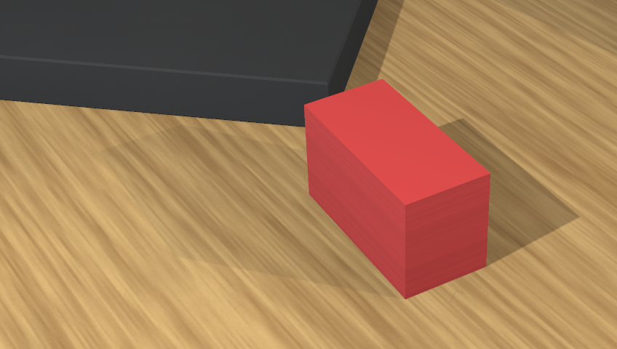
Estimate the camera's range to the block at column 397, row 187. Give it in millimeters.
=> It's roughly 384 millimeters from the lens.
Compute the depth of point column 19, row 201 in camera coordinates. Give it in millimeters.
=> Roughly 449 millimeters from the viewpoint.
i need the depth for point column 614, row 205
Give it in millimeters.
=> Point column 614, row 205 sits about 432 millimeters away.
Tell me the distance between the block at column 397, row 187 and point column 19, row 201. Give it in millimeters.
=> It comes to 143 millimeters.
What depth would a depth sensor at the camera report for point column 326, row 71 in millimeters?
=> Depth: 469 millimeters.
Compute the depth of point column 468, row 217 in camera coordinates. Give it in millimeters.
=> Approximately 393 millimeters.
